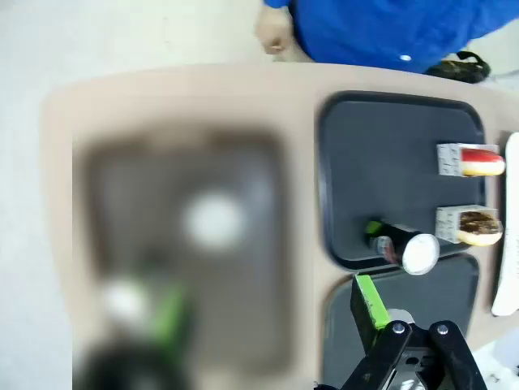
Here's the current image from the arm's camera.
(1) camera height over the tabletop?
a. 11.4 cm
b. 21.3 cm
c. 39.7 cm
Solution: c
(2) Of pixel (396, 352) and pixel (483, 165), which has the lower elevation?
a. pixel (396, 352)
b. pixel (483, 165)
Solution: b
